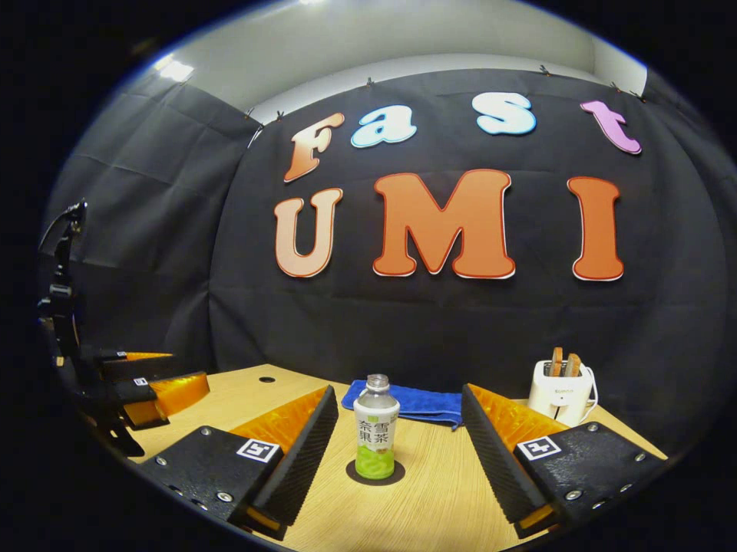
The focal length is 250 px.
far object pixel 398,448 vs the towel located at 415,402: The towel located at 415,402.
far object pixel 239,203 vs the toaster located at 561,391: Pixel 239,203.
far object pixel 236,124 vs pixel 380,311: Pixel 236,124.
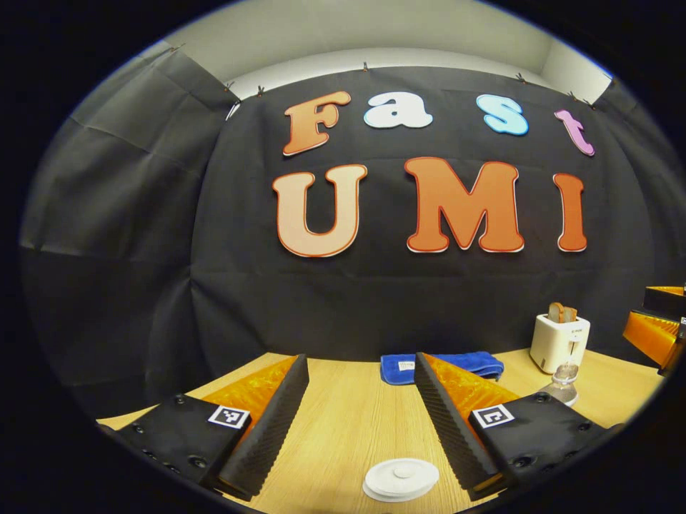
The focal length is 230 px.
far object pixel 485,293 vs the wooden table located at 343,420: Pixel 485,293.
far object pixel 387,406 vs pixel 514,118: Pixel 514,118.
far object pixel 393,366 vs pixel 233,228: Pixel 233,228.
